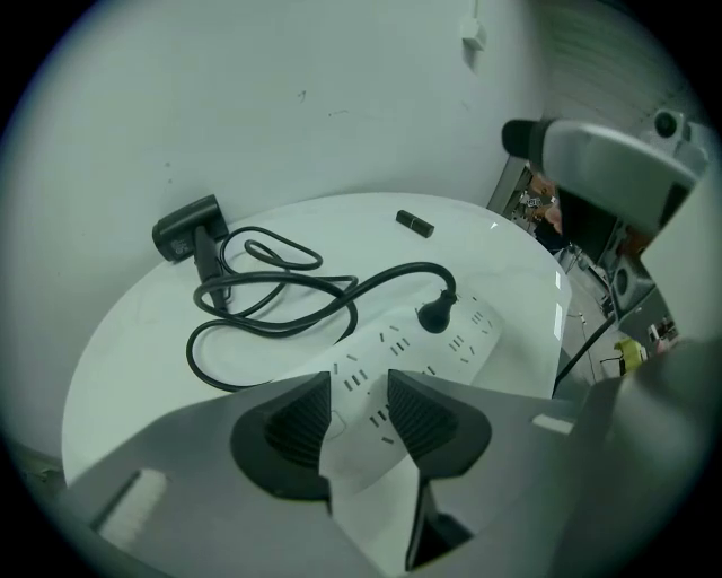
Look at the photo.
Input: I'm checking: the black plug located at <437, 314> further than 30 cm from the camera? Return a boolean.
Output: False
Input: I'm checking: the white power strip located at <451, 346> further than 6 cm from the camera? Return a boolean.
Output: True
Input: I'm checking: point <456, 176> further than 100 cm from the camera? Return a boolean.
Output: False
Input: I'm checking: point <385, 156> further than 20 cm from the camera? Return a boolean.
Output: True
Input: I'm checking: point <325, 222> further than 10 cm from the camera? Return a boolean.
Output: True
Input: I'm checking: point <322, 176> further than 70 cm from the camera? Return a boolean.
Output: False
